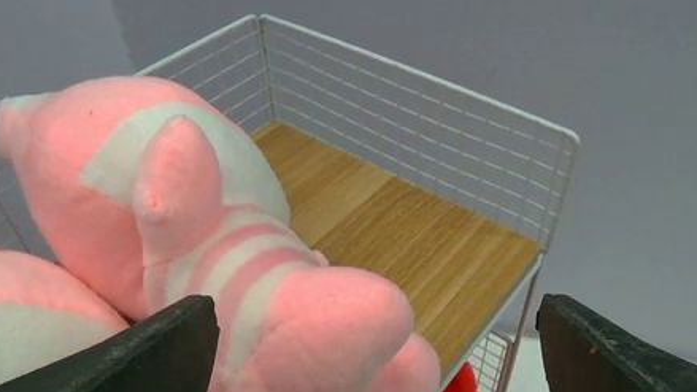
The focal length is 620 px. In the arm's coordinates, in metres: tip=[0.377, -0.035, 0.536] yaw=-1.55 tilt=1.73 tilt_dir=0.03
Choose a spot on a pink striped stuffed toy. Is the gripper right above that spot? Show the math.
Pink striped stuffed toy: at (159, 203)
Going straight down, the gripper lands at: (374, 384)
Offset right in the picture ≈ -0.065 m
Offset up in the picture ≈ 0.041 m
Picture right, in the arm's axes = (cos(yaw), sin(yaw)) = (cos(-1.55), sin(-1.55)) = (0.021, -1.000)
Picture up, in the arm's axes = (-sin(yaw), cos(yaw)) = (1.000, 0.021)
Move = offset right × picture right + offset up × picture up = -0.065 × (0.021, -1.000) + 0.041 × (1.000, 0.021) = (0.040, 0.066) m
Target = tip + move = (0.377, -0.035) + (0.040, 0.066) = (0.417, 0.031) m
Length of the move = √(0.040² + 0.066²) = 0.077 m
Lined up (within 0.02 m)? 0.077 ≥ 0.02, so no
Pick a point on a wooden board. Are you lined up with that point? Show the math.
Wooden board: at (458, 264)
Going straight down, the gripper lands at: (374, 384)
Offset right in the picture ≈ 0.040 m
Offset up in the picture ≈ 0.121 m
Picture right, in the arm's axes = (cos(yaw), sin(yaw)) = (cos(-1.55), sin(-1.55)) = (0.021, -1.000)
Picture up, in the arm's axes = (-sin(yaw), cos(yaw)) = (1.000, 0.021)
Move = offset right × picture right + offset up × picture up = 0.040 × (0.021, -1.000) + 0.121 × (1.000, 0.021) = (0.122, -0.037) m
Target = tip + move = (0.377, -0.035) + (0.122, -0.037) = (0.499, -0.072) m
Length of the move = √(0.122² + (-0.037)²) = 0.127 m
Lined up (within 0.02 m)? 0.127 ≥ 0.02, so no
